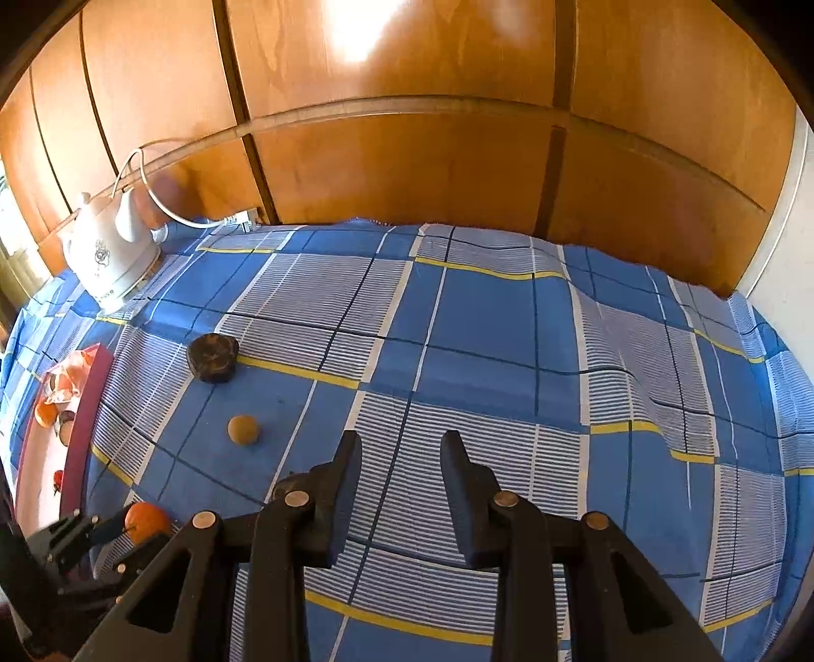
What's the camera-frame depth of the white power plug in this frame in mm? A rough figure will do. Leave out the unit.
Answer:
395
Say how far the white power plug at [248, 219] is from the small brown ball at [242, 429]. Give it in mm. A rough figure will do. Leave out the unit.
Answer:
338
